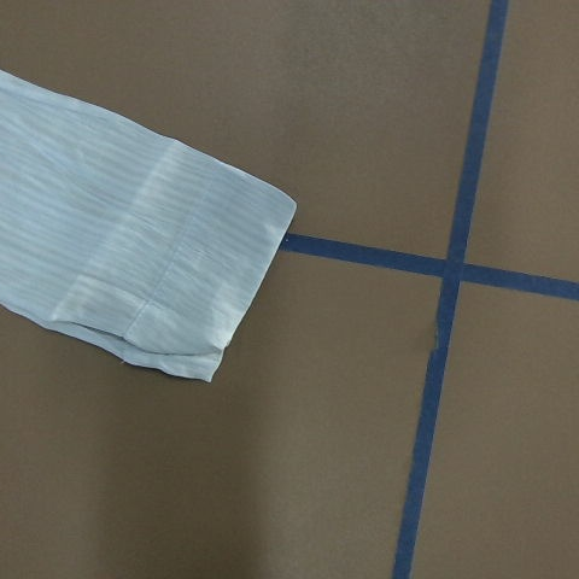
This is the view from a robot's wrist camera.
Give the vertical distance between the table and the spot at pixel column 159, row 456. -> 0.0 inches.
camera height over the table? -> 12.2 inches.
